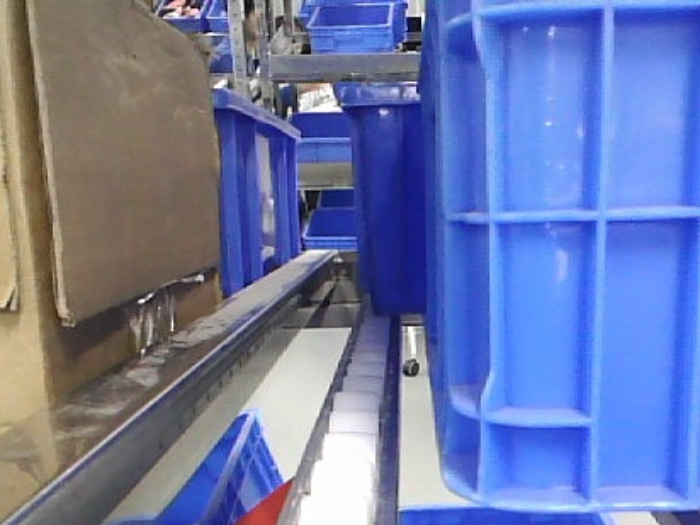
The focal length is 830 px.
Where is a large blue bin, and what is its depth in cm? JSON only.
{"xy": [383, 111], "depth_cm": 57.9}
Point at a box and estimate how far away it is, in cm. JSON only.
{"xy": [43, 179], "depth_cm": 33.5}
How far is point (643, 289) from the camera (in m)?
0.238
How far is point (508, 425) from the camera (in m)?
0.250
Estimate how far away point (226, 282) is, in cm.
70.8
